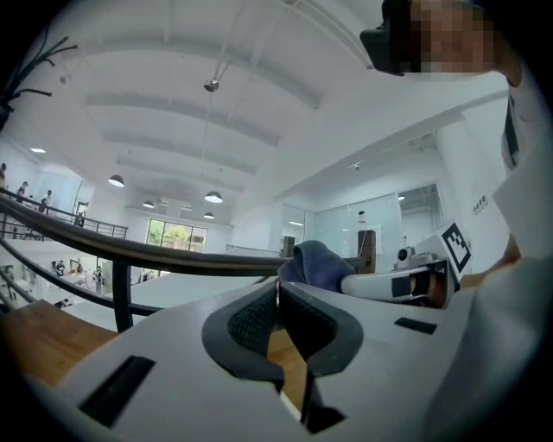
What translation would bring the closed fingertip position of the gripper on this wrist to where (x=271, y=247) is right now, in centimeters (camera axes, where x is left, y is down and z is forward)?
(23.1, 83.5, 417.2)

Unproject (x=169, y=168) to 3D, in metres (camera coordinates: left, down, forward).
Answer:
(4.577, -2.199, 4.351)

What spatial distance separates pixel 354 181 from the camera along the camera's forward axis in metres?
3.98

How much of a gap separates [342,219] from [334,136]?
3.04 m

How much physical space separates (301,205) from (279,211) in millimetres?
1078

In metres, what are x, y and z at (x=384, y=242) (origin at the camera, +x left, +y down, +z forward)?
(-3.021, 0.614, 3.118)

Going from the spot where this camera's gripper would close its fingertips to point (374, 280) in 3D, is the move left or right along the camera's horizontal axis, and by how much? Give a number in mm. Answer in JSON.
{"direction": "right", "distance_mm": 92}

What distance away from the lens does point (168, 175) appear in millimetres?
4421

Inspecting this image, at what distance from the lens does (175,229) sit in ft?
18.04

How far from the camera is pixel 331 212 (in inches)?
195.17

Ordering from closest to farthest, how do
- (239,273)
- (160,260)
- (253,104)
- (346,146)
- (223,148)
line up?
(160,260), (239,273), (346,146), (253,104), (223,148)

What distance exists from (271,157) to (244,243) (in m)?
3.57

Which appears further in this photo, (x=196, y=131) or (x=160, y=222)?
(x=160, y=222)

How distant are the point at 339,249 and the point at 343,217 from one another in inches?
46.10

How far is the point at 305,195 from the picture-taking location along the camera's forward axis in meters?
5.25

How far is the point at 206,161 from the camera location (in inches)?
170.80

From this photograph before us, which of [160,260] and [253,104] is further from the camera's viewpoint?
[253,104]

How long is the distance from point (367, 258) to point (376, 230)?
2761 millimetres

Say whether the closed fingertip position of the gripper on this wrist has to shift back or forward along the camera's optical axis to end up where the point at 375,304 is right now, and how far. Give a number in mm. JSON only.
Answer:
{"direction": "back", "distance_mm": 52}

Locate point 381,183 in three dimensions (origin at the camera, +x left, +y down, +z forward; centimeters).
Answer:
(-311.6, -113.3, 327.3)

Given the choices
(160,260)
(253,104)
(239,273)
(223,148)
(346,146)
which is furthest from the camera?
(223,148)

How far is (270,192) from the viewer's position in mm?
4135

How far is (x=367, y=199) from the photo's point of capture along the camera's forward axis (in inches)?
148.00

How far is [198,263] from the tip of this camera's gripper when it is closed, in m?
0.41

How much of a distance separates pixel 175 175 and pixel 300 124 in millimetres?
5202

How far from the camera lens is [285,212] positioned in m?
4.85

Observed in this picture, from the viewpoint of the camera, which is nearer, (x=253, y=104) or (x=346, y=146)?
(x=346, y=146)
